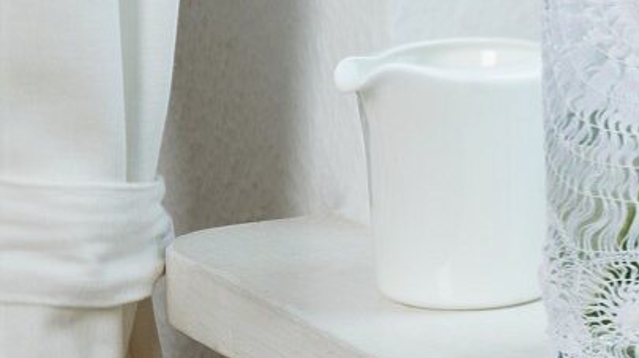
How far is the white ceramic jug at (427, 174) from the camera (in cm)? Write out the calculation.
Endpoints: (439, 40), (439, 310)
True size ≈ 10.4 cm
Size in the image = 310 - 40 = 270 px
Focal length ≈ 4210 px
Distance = focal length * true size / size in the image = 4210 * 10.4 / 270 = 162.2 cm
